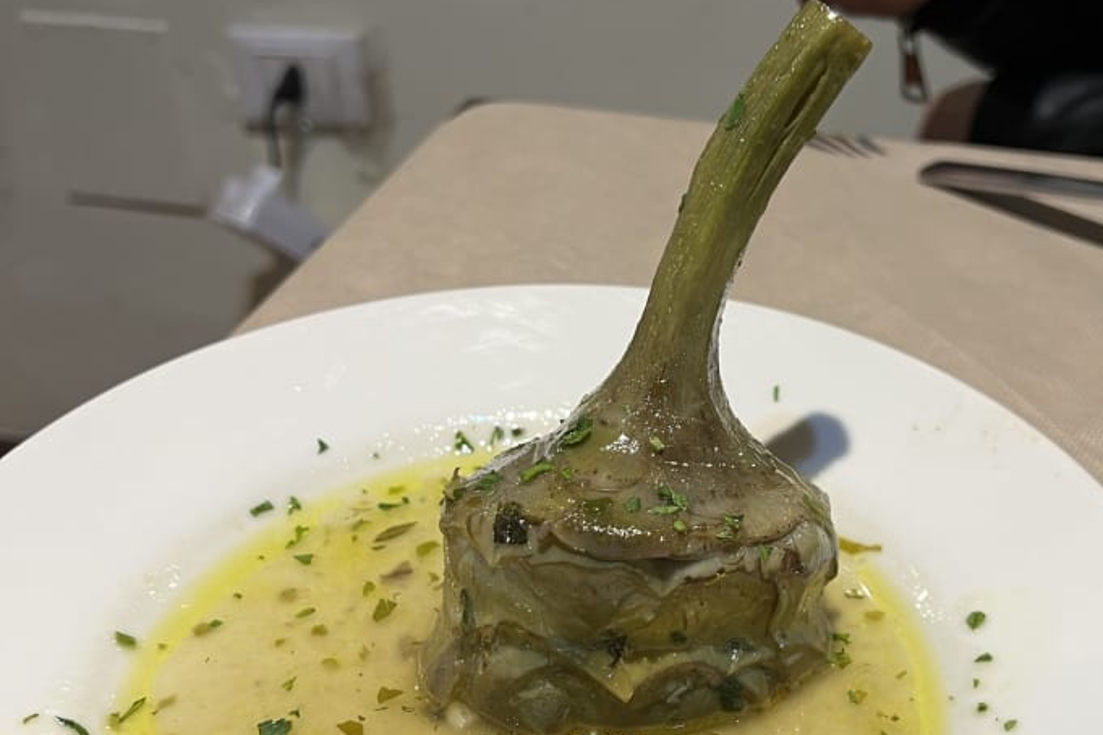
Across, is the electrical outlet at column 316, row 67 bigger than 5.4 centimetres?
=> Yes.
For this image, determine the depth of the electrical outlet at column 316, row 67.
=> 141.3 centimetres.
